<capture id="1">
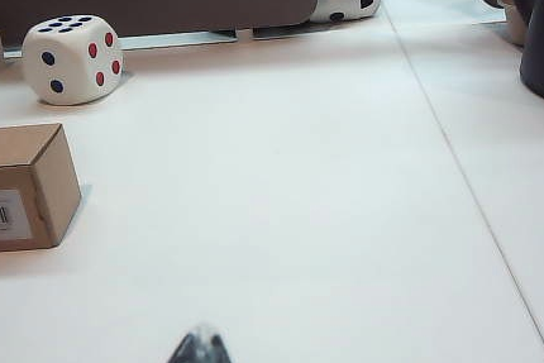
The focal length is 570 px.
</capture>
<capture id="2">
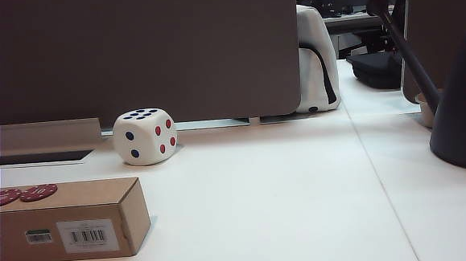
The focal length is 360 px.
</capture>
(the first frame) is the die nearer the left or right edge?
left

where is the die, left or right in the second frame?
left

